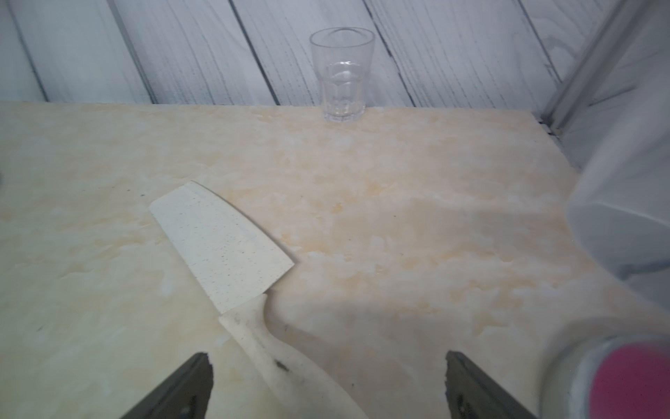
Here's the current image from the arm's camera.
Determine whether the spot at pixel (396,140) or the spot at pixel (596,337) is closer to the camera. the spot at pixel (596,337)
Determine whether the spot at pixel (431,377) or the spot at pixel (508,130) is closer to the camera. the spot at pixel (431,377)
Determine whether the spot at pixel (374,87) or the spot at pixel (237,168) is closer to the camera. the spot at pixel (237,168)
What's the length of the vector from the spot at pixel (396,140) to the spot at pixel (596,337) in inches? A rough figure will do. 9 inches
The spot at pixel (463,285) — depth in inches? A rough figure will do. 7 inches
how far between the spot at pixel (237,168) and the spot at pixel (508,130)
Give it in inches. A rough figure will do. 14 inches
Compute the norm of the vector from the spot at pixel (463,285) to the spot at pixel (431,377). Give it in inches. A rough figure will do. 3 inches
